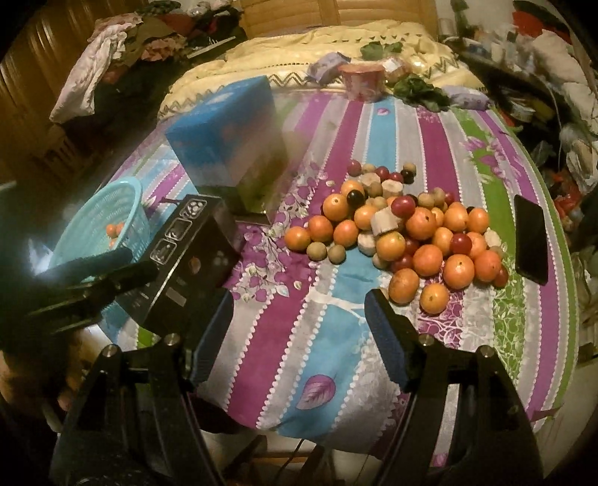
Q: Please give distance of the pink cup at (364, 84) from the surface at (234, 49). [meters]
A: around 1.171 meters
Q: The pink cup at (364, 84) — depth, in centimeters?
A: around 49.9 centimeters
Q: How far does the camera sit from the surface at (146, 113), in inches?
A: around 40.9 inches
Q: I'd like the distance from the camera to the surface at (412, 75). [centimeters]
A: around 48.7 centimeters
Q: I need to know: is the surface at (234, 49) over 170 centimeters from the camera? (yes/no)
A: no
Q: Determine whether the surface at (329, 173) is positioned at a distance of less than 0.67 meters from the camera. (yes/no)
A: yes
